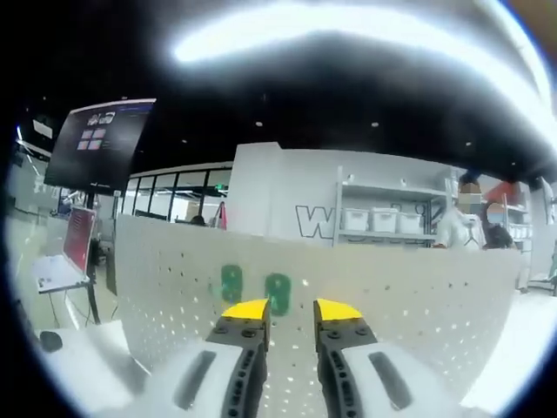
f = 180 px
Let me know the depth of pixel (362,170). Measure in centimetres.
260.5

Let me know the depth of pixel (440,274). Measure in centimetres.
13.2

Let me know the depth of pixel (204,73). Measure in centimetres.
150.7

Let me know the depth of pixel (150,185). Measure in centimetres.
421.6

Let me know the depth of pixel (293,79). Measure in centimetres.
162.5

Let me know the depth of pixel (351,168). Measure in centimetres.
265.0

